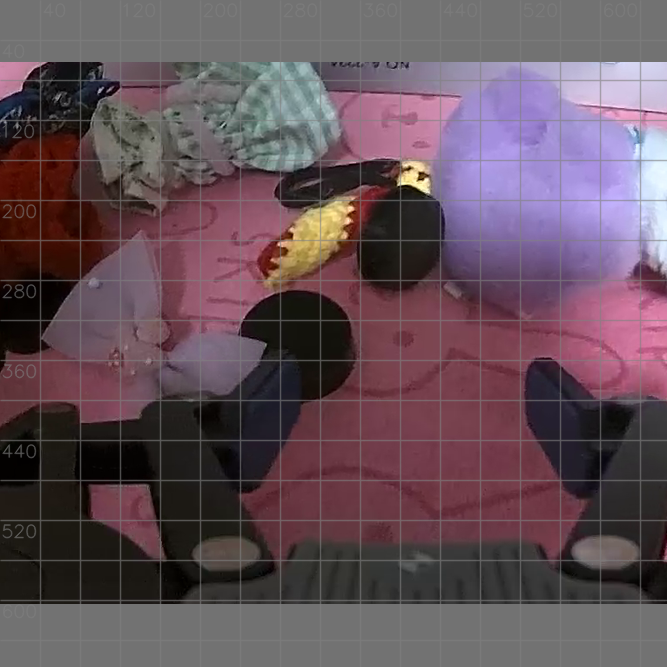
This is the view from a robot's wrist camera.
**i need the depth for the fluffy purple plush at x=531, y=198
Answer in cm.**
16.7

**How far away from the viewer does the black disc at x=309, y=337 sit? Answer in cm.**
18.6

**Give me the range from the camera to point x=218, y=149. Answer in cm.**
22.9

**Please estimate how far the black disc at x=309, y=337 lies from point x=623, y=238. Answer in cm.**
9.2

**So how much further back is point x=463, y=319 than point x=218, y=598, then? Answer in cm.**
14.1

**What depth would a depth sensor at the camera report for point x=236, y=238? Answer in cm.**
23.2

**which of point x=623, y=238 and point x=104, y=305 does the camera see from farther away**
point x=104, y=305

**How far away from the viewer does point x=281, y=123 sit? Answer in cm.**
22.3

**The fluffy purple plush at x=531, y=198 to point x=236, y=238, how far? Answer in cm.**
11.0

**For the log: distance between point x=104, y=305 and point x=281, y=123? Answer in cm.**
9.0

